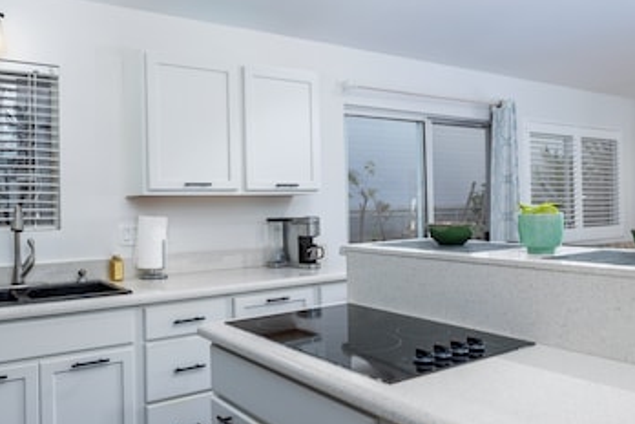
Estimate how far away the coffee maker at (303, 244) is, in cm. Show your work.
Opposite edges: (306, 216), (306, 267)
Real span ≈ 31.2 cm
Apparent span = 267 − 216 = 51 px
Focal length ≈ 580 px
Distance from the camera = focal length × real span ÷ apparent span = 580 × 31.2 ÷ 51 = 354.8 cm
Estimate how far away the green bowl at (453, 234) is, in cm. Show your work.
Opposite edges: (428, 234), (473, 234)
Real span ≈ 15.4 cm
Apparent span = 473 − 428 = 45 px
Distance from the camera = focal length × real span ÷ apparent span = 580 × 15.4 ÷ 45 = 198.5 cm
